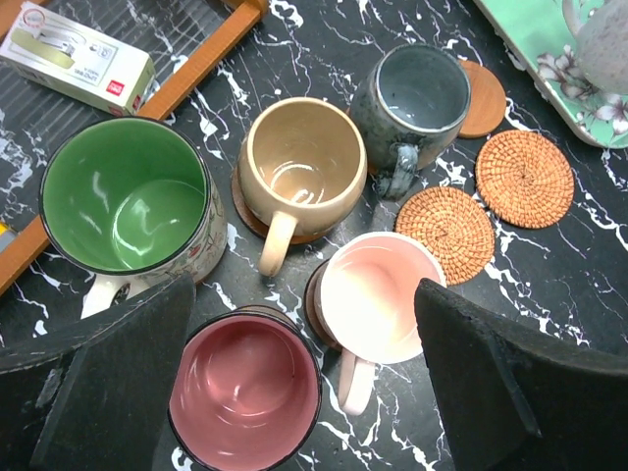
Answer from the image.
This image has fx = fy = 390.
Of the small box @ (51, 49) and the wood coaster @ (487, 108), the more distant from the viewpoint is the wood coaster.
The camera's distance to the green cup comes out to 32.7 centimeters.
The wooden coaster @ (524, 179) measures 10.7 centimeters across.
